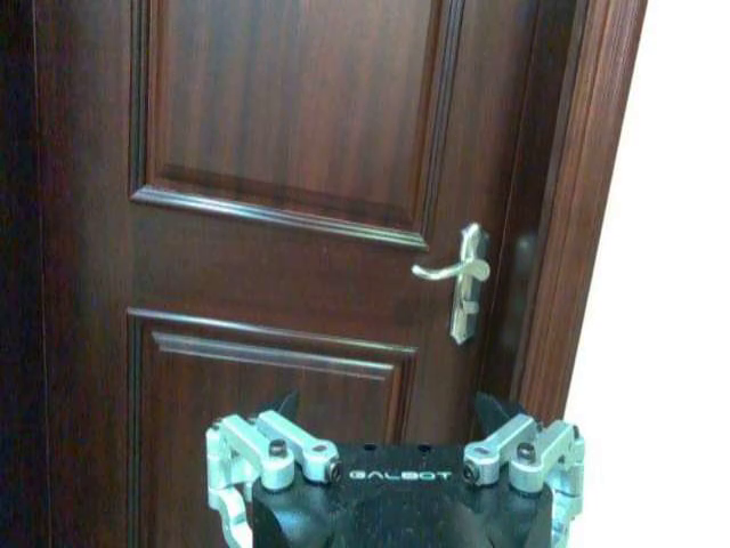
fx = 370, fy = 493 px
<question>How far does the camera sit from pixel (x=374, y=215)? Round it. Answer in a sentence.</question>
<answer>It's about 56 cm away.</answer>
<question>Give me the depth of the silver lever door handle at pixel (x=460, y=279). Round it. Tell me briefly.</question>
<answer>56 cm, roughly.</answer>
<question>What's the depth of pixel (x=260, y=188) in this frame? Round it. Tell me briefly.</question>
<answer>53 cm from the camera.</answer>
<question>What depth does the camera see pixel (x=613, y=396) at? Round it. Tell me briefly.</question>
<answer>Looks like 54 cm.</answer>
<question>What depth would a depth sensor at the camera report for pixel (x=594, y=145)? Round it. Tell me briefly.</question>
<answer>Somewhere near 45 cm.</answer>
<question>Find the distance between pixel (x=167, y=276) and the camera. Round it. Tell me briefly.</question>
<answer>Estimated at 54 cm.</answer>
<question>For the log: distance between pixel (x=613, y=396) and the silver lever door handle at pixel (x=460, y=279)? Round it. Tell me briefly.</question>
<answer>Roughly 26 cm.</answer>
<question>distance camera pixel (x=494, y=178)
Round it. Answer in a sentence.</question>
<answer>It's roughly 56 cm from the lens.</answer>
